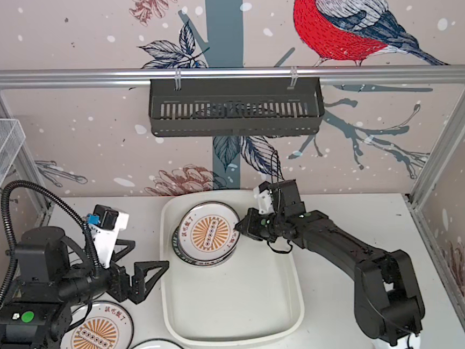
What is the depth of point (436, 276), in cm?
105.5
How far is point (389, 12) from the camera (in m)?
0.868
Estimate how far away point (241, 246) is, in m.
1.109
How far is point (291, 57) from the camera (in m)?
0.945
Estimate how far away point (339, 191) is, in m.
1.261
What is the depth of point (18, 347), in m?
0.475
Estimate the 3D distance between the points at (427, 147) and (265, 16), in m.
0.608
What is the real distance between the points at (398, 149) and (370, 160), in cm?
8.1
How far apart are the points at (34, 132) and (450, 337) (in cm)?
119.5
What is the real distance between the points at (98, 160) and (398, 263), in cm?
87.3
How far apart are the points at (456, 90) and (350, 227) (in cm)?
43.9
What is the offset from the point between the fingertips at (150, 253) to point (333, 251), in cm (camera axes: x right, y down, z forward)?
33.1, -0.1, 1.0
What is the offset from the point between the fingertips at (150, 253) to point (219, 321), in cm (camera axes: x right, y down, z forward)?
13.0, 17.9, 25.2
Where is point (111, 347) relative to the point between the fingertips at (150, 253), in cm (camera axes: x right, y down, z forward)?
-12.7, 23.5, 22.1
